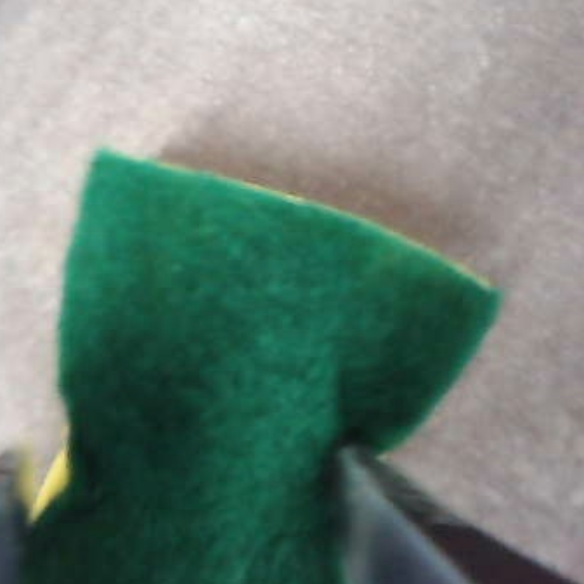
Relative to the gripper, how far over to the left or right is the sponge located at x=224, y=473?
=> 0.006 m right
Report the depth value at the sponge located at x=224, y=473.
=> 0.120 m
